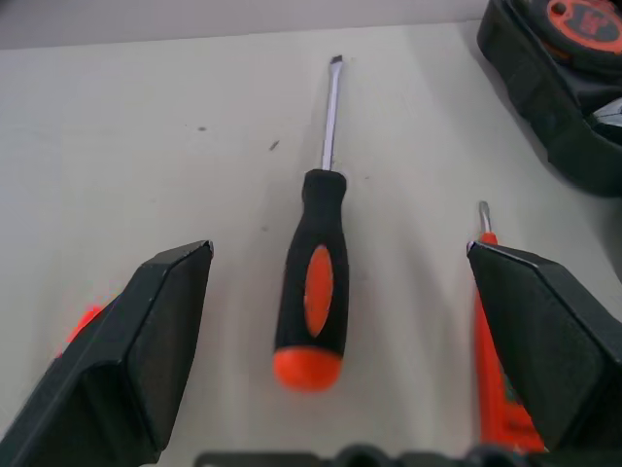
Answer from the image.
- pixel (500, 345) depth estimate: 8.6 cm
- closest to lens, pixel (157, 413) or pixel (275, 179): Pixel (157, 413)
- the black-and-orange screwdriver at (311, 282) vs pixel (127, 288) closest: Pixel (127, 288)
- less depth (pixel (549, 26) vs pixel (580, 244)): Pixel (580, 244)
- distance camera to pixel (547, 295): 6.9 cm
- straight-line distance pixel (157, 413) to the black-and-orange screwdriver at (311, 282): 6.4 cm
- line length pixel (500, 345) to pixel (549, 26): 18.0 cm
